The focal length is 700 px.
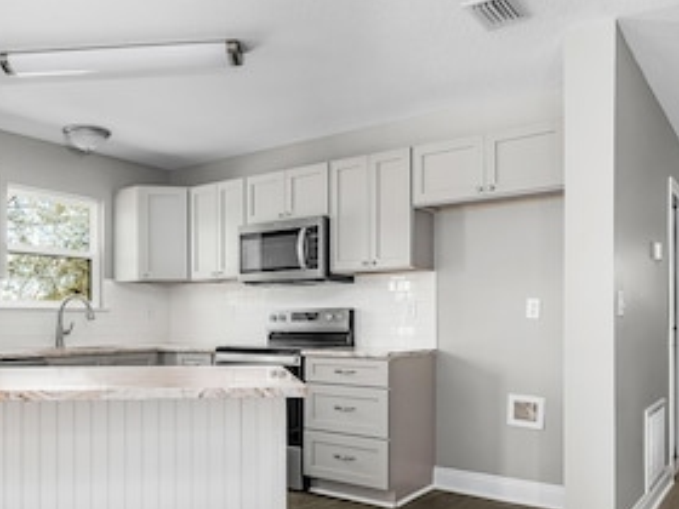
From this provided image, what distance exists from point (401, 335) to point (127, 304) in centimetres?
235

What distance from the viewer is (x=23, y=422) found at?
2.05m

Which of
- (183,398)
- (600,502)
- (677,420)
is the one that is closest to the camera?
(183,398)

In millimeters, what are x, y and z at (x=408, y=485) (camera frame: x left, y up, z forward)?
(-412, -1426, 4178)

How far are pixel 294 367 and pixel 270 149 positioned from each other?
1848mm

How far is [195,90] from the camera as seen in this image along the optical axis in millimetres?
4152

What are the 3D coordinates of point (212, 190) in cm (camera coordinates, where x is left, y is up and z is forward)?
(101, 48, 544)

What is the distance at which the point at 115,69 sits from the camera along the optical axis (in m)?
3.40

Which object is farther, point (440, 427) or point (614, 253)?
point (440, 427)

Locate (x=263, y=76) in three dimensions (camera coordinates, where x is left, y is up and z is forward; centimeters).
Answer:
(43, 96, 390)

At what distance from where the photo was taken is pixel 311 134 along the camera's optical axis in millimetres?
5119

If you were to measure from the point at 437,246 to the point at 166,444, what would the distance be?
2845 mm

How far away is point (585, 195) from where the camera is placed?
333 cm

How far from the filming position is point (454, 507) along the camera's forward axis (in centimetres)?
403

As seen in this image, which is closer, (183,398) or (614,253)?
(183,398)

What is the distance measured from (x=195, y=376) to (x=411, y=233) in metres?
2.35

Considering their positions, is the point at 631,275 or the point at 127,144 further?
the point at 127,144

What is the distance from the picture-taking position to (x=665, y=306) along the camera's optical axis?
463 cm

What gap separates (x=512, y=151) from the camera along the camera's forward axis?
13.4 ft

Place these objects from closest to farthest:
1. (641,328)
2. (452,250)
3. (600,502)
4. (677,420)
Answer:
(600,502) < (641,328) < (452,250) < (677,420)

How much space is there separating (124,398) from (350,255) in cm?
275

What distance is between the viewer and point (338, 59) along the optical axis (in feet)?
12.1

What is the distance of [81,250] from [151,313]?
0.82 m
